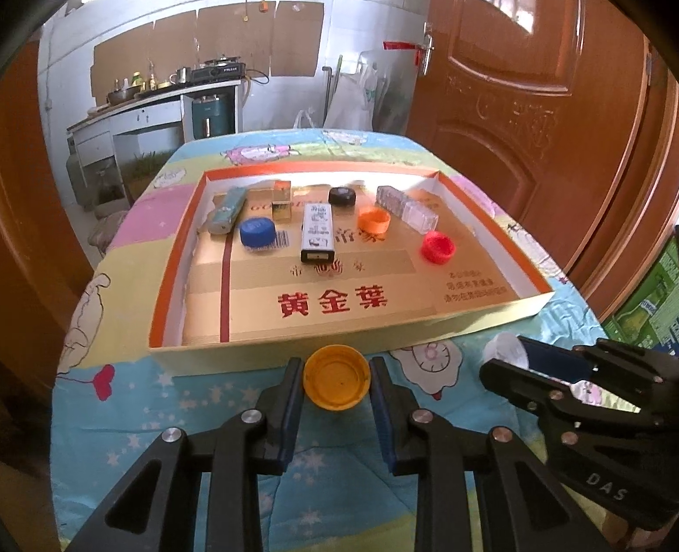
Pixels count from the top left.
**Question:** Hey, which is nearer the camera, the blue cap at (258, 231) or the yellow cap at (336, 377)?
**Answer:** the yellow cap

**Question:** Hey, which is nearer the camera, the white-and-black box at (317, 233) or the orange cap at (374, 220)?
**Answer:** the white-and-black box

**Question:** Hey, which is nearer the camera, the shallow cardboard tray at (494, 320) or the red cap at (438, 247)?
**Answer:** the shallow cardboard tray

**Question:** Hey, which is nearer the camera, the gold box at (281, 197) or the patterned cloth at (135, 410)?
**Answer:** the patterned cloth

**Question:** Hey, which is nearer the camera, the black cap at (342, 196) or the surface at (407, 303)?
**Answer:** the surface at (407, 303)

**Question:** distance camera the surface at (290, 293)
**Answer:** 7.3 inches

